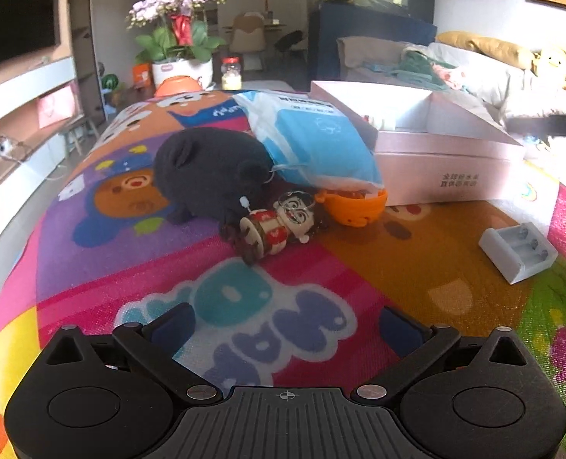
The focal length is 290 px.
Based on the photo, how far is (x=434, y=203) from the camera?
0.238m

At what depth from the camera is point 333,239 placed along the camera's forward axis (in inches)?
7.89

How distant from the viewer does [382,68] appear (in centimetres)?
137.1

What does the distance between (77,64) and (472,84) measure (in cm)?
294.5

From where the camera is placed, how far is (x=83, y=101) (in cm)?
188.4

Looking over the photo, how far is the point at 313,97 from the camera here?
31.6cm

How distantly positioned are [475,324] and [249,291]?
5.59 inches

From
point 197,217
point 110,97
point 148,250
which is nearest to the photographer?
point 148,250

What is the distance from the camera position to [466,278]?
6.69 inches

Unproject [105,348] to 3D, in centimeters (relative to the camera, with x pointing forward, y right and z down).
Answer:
(7.6, -5.9, 3.9)

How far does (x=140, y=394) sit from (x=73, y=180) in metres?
0.297

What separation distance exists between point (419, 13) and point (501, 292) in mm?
2558

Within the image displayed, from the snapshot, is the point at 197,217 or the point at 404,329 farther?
the point at 197,217

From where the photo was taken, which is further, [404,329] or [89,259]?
[89,259]

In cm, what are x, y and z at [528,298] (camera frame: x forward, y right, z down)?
(15.1, 18.2, 5.0)

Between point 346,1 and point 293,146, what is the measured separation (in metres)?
2.257

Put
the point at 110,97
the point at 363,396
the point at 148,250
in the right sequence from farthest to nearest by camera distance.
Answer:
1. the point at 110,97
2. the point at 148,250
3. the point at 363,396

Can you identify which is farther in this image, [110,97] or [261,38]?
[261,38]

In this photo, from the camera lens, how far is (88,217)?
201 mm

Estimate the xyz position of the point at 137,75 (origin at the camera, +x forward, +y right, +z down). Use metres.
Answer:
(3.148, -1.977, -2.105)

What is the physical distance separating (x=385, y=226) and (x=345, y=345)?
108 mm

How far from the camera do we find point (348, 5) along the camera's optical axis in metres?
1.541

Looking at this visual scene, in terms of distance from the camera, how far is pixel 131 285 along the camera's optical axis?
0.521 ft
